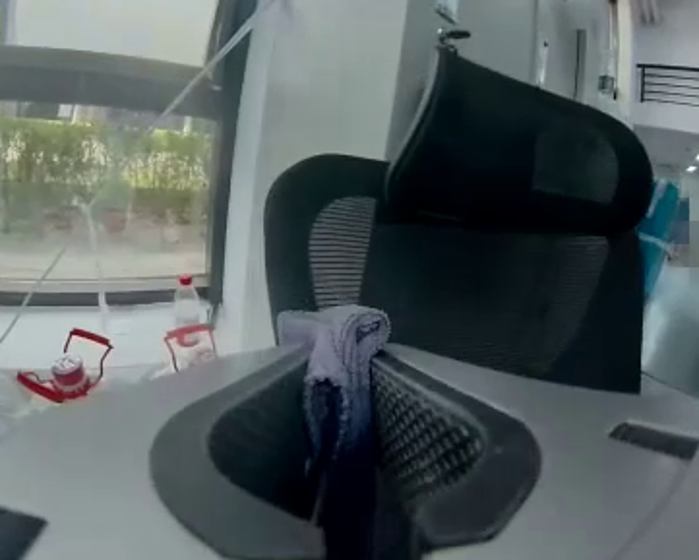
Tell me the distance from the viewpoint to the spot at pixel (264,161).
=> 564 mm
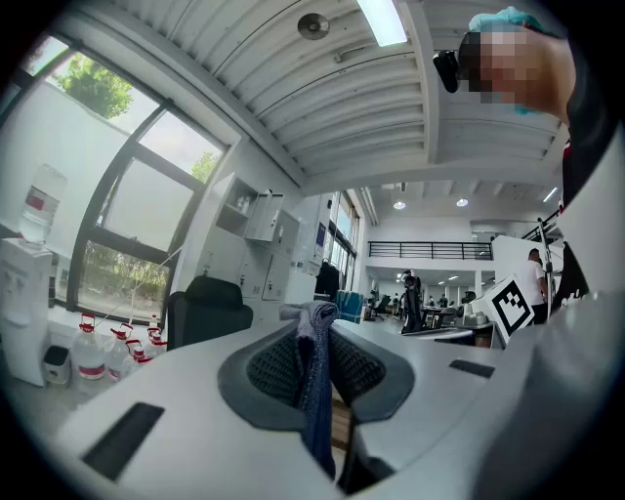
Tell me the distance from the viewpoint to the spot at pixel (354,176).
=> 1893 mm
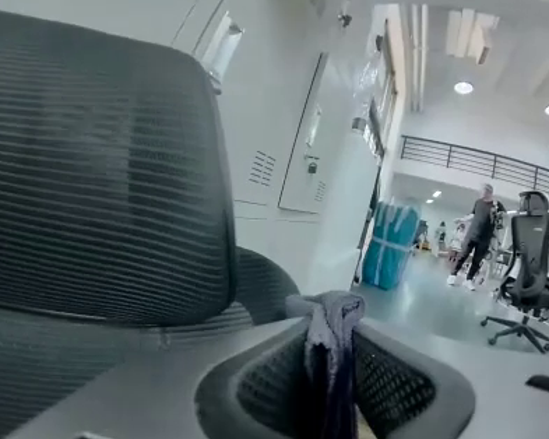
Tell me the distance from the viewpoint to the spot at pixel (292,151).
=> 519 mm
